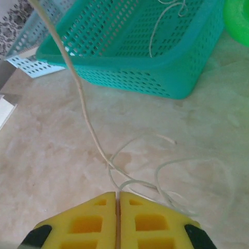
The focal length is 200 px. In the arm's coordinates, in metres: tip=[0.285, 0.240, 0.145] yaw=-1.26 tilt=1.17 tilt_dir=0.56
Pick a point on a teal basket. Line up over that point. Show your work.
Teal basket: at (156, 78)
Going straight down, the gripper lands at: (188, 241)
Offset right in the image ~ 0.016 m, ignoring height (the point only appears left of the landing spot because of the viewpoint)
Offset up in the image ~ 0.145 m
Image right, in the arm's axes = (cos(yaw), sin(yaw)) = (cos(-1.26), sin(-1.26)) = (0.306, -0.952)
Image up, in the arm's axes = (-sin(yaw), cos(yaw)) = (0.952, 0.306)
Move = offset right * image right + offset up * image up = 0.016 * (0.306, -0.952) + 0.145 * (0.952, 0.306) = (0.143, 0.029) m
Goal = tip + move = (0.285, 0.240) + (0.143, 0.029) = (0.428, 0.269) m
Length of the move = sqrt(0.143**2 + 0.029**2) = 0.146 m
Lined up already (within 0.02 m)? 0.146 >= 0.02, so no
